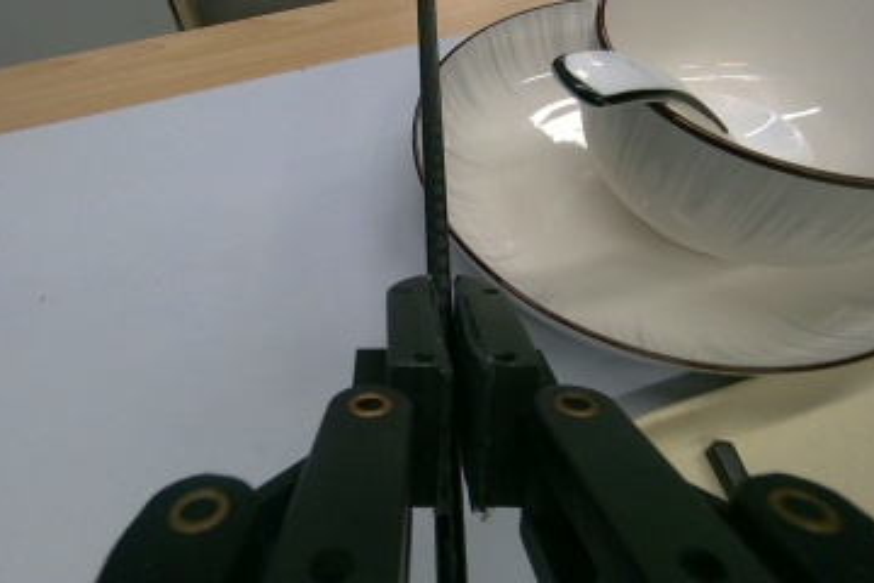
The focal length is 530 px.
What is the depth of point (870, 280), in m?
0.162
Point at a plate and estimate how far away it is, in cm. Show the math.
Position in the image: (693, 309)
Edge pixels: (446, 58), (804, 368)
Apparent span = √((804 − 446)² + (368 − 58)²) = 474 px
True span ≈ 16.2 cm
Depth = focal length × true span ÷ apparent span = 530 × 16.2 ÷ 474 = 18.1 cm
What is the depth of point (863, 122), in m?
0.172
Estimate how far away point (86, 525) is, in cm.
14.9
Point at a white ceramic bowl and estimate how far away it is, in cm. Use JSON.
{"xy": [782, 195], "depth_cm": 12.2}
